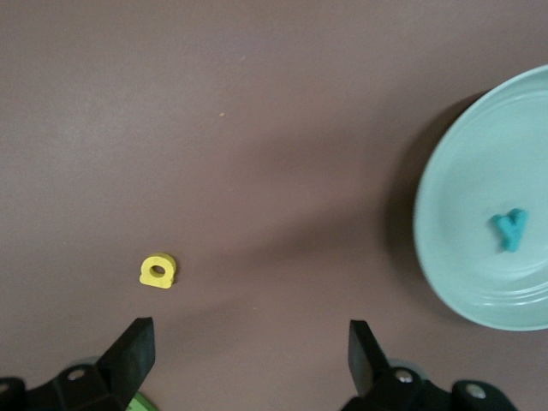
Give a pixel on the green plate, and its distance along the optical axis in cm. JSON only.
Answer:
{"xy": [462, 258], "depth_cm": 26.3}

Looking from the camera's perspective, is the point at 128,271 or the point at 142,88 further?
the point at 128,271

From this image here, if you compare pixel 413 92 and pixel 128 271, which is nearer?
pixel 413 92

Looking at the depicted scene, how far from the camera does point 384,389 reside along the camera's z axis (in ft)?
0.324

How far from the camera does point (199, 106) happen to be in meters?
0.231

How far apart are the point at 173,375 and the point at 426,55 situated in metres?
0.320

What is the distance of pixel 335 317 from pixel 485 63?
22.2 centimetres

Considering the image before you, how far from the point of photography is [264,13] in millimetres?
219

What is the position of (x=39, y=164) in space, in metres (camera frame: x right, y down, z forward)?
(-0.169, -0.030, 0.234)

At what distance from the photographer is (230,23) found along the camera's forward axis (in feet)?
0.720

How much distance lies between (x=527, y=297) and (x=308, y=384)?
198 millimetres

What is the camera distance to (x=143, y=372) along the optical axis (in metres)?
0.137

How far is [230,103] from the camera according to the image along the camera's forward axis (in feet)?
0.760

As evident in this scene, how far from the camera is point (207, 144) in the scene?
23.7 cm

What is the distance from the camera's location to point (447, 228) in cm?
25.6

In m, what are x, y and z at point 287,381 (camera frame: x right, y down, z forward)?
(0.010, 0.153, 0.288)

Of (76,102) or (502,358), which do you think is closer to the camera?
(76,102)

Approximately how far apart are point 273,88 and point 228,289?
0.515 feet
